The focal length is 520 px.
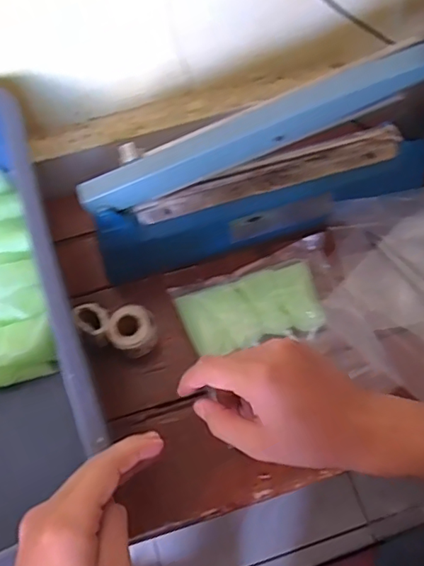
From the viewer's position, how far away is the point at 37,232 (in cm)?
48.0

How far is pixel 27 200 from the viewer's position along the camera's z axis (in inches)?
19.41

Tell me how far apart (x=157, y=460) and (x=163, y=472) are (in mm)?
13

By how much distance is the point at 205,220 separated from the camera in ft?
1.901

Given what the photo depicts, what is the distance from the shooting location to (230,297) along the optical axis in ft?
1.883

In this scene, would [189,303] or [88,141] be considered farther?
[88,141]

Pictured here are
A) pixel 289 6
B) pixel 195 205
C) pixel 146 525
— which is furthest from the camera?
pixel 289 6

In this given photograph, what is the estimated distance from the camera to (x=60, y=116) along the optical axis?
0.657 meters

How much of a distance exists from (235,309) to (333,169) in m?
0.197

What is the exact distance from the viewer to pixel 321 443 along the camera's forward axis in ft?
1.033

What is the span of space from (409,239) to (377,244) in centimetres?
3.6

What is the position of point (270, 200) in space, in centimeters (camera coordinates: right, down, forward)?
(6.7, -9.4, 59.9)

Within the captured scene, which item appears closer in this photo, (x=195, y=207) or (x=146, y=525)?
(x=146, y=525)

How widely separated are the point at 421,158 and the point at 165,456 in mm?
432

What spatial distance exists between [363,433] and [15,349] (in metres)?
0.364

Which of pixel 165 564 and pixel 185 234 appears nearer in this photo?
pixel 185 234

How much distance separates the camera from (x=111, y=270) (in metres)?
0.590

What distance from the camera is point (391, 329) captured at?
560 millimetres

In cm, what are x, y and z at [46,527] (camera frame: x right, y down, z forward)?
(-8.5, 12.5, 26.4)

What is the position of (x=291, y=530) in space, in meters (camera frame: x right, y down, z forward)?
(0.111, 0.347, 0.715)

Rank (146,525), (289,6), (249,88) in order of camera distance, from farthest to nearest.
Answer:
(249,88) → (289,6) → (146,525)

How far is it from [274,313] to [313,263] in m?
0.076

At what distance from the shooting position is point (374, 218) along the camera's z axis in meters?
0.614
